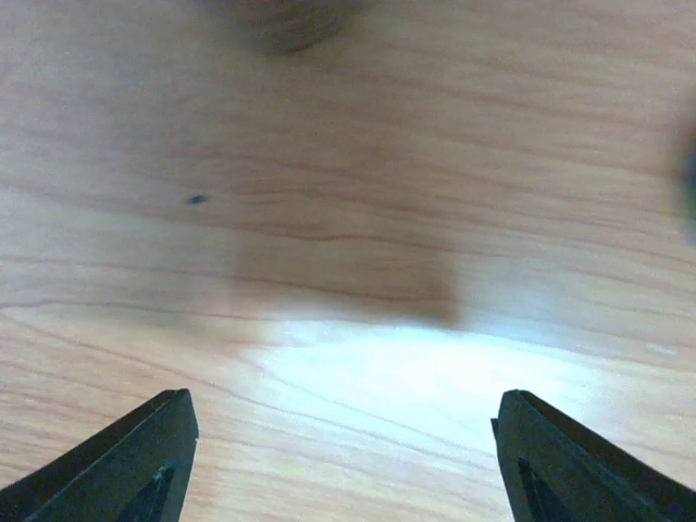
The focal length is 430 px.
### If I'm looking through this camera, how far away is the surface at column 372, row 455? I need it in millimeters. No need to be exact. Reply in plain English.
Roughly 130 millimeters from the viewpoint.

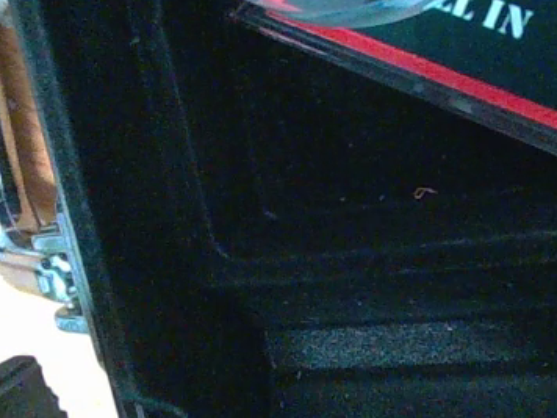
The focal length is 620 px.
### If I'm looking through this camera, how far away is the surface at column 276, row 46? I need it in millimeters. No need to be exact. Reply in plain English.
Roughly 104 millimeters from the viewpoint.

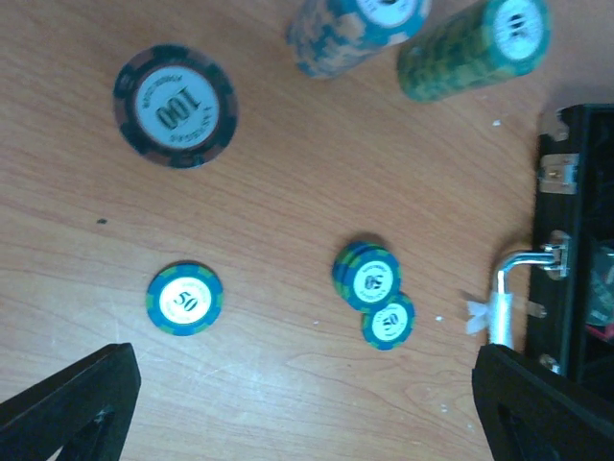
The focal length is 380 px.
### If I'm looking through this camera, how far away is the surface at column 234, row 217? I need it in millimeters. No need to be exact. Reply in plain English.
Roughly 204 millimeters from the viewpoint.

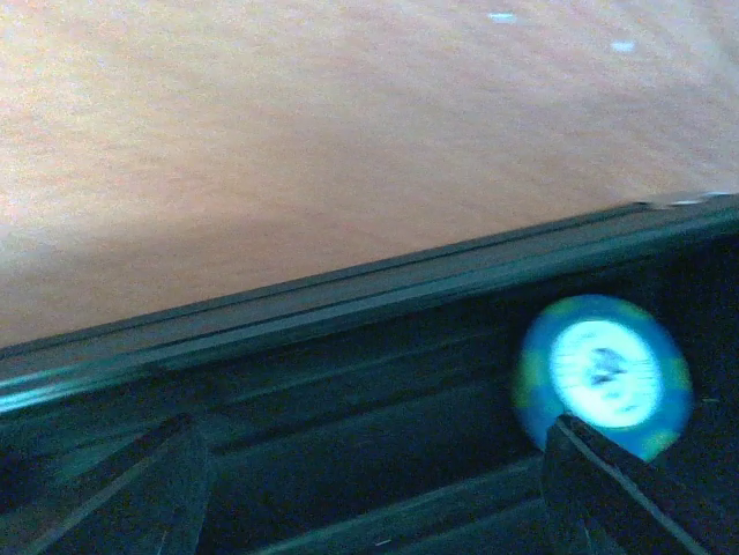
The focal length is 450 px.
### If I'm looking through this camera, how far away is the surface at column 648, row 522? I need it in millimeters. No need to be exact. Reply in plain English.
Roughly 57 millimeters from the viewpoint.

